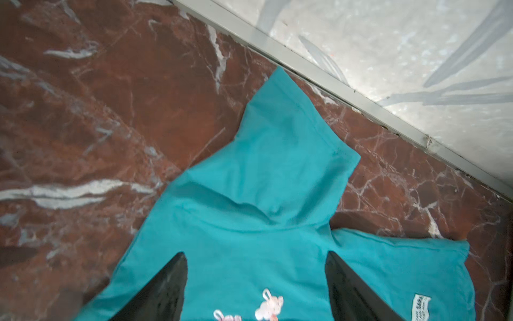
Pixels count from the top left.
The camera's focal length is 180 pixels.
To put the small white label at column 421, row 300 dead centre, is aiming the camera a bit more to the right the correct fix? Yes.
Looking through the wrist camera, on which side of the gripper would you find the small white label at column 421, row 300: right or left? Right.
